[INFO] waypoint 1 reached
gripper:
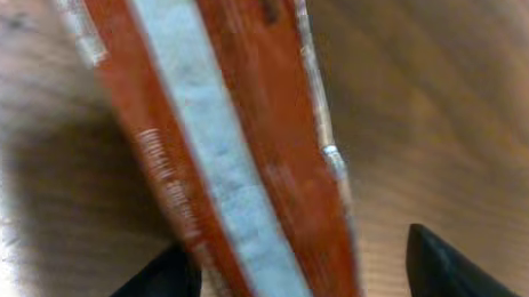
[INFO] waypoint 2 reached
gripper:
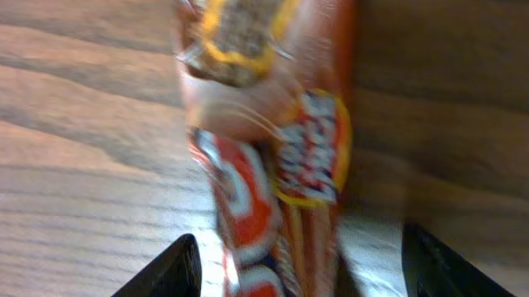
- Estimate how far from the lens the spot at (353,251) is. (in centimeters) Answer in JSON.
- {"value_cm": 10.2}
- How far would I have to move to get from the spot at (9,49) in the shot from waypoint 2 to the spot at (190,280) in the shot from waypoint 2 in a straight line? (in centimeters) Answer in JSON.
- {"value_cm": 8.7}
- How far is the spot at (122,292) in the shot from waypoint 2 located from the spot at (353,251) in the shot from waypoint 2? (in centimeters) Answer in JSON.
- {"value_cm": 5.9}
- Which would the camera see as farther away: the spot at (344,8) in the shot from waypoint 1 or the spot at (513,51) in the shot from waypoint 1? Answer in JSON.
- {"value": "spot at (513,51) in the shot from waypoint 1"}
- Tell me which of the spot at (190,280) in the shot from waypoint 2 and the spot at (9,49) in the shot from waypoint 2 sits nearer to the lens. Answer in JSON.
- {"value": "spot at (190,280) in the shot from waypoint 2"}
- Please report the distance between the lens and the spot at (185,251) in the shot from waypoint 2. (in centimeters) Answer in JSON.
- {"value_cm": 8.8}
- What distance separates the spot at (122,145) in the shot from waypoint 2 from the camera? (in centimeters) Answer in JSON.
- {"value_cm": 11.2}
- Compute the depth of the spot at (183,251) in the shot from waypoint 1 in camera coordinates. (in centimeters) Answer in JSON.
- {"value_cm": 8.8}
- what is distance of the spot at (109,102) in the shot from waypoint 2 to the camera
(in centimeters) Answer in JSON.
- {"value_cm": 11.0}
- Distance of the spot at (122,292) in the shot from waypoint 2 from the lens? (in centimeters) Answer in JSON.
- {"value_cm": 7.0}
